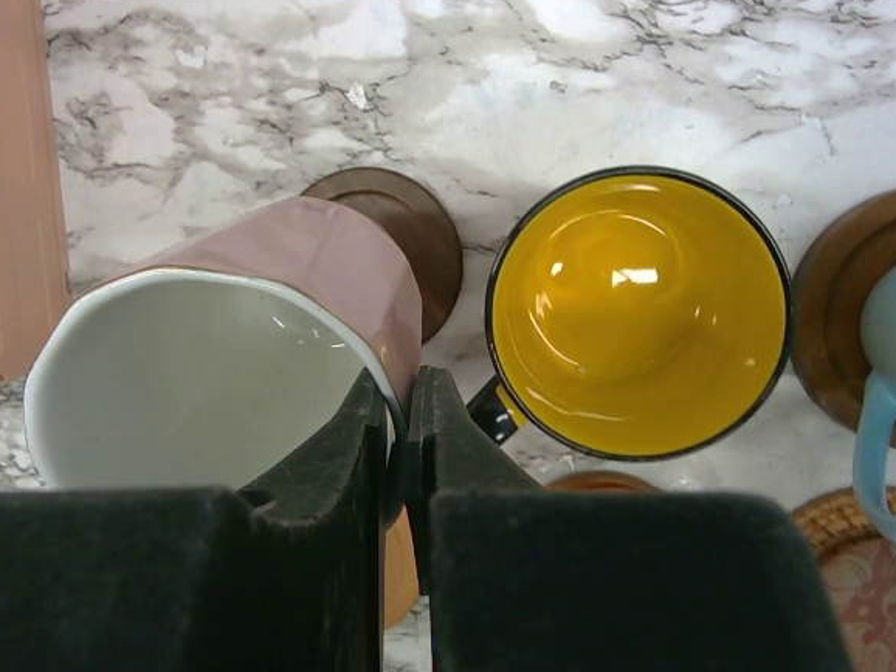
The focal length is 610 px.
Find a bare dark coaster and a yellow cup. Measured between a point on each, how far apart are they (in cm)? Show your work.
Bare dark coaster: at (385, 195), depth ≈ 27.7 cm
Yellow cup: at (639, 308), depth ≈ 25.8 cm
Offset across the image ≈ 12.1 cm
Depth offset = 27.7 − 25.8 = 1.9 cm
Distance = √(offset across the image² + depth offset²) = √(12.1² + 1.9²) = 12.2 cm
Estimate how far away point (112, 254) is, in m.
0.309
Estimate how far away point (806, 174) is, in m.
0.253
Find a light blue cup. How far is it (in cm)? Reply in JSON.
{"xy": [893, 316], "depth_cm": 22.0}
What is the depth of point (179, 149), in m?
0.298
